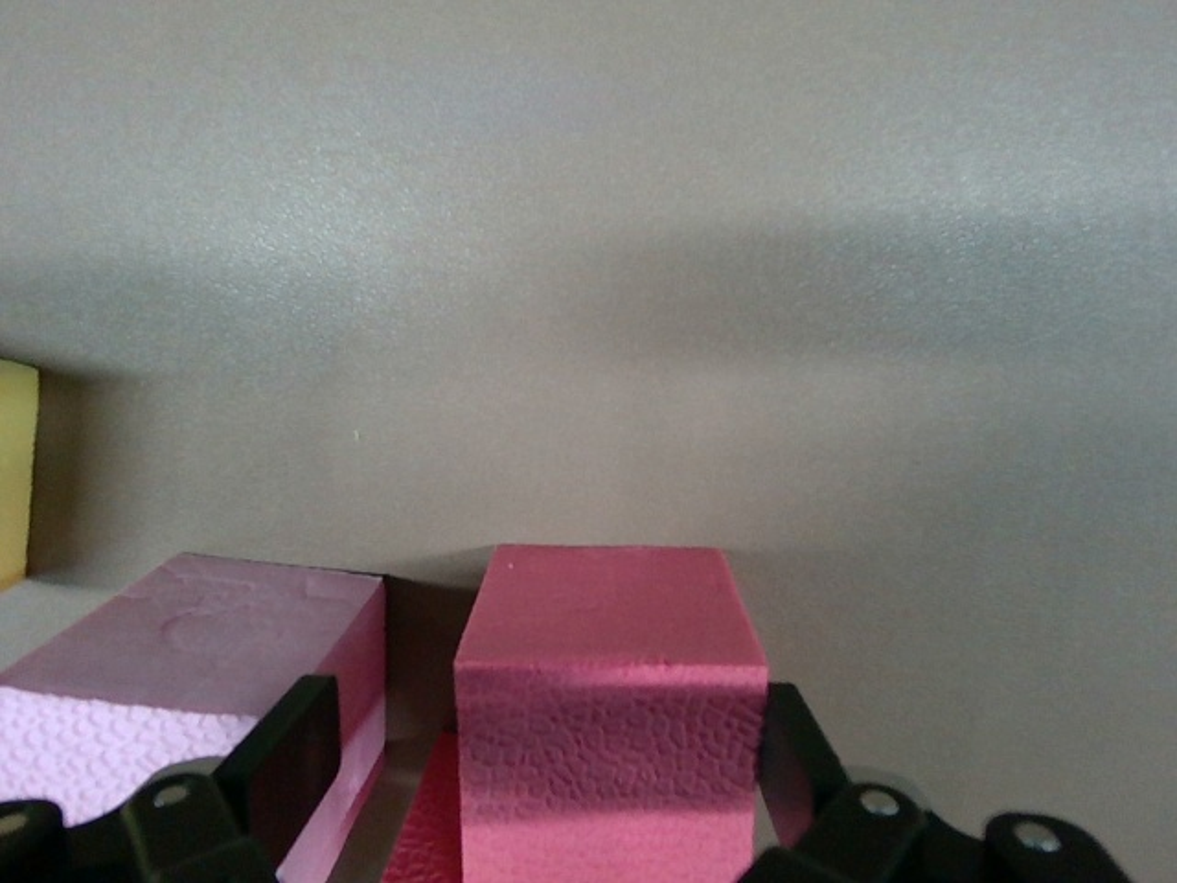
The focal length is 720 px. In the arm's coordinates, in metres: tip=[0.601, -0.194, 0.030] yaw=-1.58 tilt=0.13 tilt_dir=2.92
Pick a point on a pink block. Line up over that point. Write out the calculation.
Pink block: at (611, 709)
Where the gripper would land: (549, 718)
Offset right in the image ≈ 0.015 m
Offset up in the image ≈ 0.017 m
Image right, in the arm's axes = (cos(yaw), sin(yaw)) = (cos(-1.58), sin(-1.58)) = (-0.009, -1.000)
Image up, in the arm's axes = (-sin(yaw), cos(yaw)) = (1.000, -0.009)
Move = offset right * image right + offset up * image up = 0.015 * (-0.009, -1.000) + 0.017 * (1.000, -0.009) = (0.017, -0.015) m
New position = tip + move = (0.601, -0.194) + (0.017, -0.015) = (0.618, -0.209) m
Distance to move = sqrt(0.017^2 + (-0.015)^2) = 0.023 m
Already lined up (within 0.02 m)? 0.023 >= 0.02, so no
